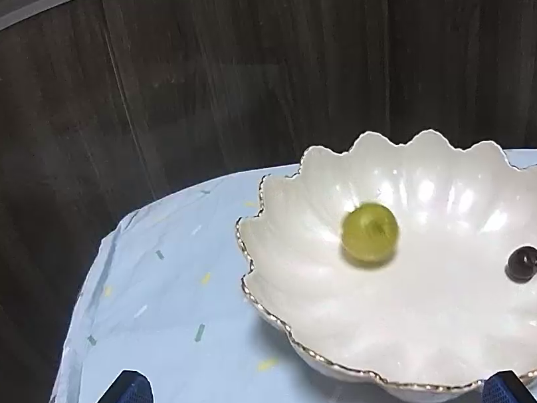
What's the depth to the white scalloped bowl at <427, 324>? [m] 0.293 meters.
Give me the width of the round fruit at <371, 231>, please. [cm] 4.6 centimeters.
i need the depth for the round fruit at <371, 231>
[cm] 32.2 centimeters.
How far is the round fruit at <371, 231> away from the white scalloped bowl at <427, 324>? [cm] 8.5 centimeters.
